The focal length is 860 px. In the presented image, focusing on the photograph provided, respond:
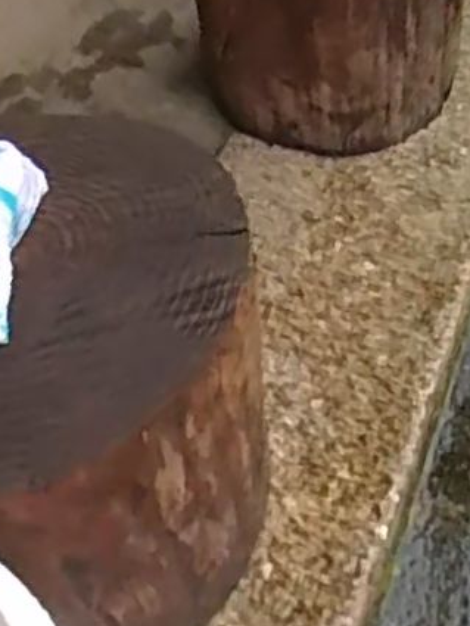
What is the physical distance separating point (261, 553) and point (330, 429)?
0.11 meters

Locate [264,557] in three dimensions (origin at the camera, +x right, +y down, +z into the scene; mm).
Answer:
(20, 167, 633)

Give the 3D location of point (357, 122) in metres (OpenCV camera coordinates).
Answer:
(0.120, -0.185, 0.822)

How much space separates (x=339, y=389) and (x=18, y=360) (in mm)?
329

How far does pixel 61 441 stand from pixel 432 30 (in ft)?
1.90

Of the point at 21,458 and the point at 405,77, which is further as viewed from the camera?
the point at 405,77

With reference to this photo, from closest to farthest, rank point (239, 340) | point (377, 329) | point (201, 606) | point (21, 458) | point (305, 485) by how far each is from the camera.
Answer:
point (21, 458)
point (239, 340)
point (201, 606)
point (305, 485)
point (377, 329)

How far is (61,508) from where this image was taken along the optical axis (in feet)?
1.37

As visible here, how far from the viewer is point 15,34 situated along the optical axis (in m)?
1.06

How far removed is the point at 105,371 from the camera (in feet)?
1.41

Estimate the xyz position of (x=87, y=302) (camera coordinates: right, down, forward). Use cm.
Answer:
(-7.8, -0.6, 46.0)

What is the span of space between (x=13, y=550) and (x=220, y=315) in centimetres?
14.7

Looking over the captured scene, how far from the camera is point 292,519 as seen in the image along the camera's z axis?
650 mm

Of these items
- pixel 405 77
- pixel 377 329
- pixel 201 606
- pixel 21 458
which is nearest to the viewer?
pixel 21 458

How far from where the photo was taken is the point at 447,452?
769mm

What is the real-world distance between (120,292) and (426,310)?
362 millimetres

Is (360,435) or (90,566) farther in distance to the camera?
(360,435)

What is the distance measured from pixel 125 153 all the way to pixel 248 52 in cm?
31.7

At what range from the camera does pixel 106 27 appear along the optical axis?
1.07 metres

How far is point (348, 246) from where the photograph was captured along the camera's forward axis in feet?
2.60

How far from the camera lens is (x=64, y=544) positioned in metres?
0.45

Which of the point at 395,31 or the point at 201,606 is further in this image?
the point at 395,31

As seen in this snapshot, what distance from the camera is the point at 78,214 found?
504 mm
